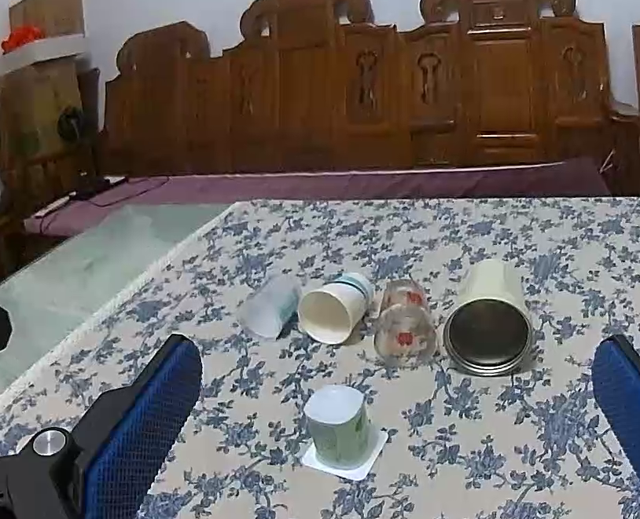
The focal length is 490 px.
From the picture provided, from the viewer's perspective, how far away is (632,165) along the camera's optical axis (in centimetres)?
94.0

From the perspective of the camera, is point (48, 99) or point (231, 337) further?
point (48, 99)

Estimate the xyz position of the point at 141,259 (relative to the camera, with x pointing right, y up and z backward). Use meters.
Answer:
(-0.352, -0.006, -0.910)

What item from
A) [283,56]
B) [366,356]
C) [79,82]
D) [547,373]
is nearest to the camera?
[547,373]

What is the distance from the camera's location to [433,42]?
148.1 centimetres

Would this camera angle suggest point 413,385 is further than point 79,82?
No

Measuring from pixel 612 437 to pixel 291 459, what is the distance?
291mm

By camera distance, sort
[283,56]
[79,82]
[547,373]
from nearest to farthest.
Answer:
1. [547,373]
2. [283,56]
3. [79,82]

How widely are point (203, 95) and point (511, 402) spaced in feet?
5.896

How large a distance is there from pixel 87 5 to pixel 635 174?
2.487 m

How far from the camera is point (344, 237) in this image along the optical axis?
86.5 cm

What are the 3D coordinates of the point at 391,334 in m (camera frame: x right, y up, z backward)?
(0.084, -0.090, -0.571)

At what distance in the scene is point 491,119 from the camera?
146.9 centimetres

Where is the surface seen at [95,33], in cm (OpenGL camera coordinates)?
(-118.4, 108.8, -207.4)

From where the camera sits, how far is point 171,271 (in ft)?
2.761

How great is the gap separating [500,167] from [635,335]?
1076 mm

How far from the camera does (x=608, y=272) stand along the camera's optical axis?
1.954 ft

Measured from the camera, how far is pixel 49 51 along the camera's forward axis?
1851 millimetres

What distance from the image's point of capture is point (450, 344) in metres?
0.483

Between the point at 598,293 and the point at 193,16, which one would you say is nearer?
the point at 598,293

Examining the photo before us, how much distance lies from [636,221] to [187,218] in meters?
0.939

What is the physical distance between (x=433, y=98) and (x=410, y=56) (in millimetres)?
169

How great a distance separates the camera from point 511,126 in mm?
1446
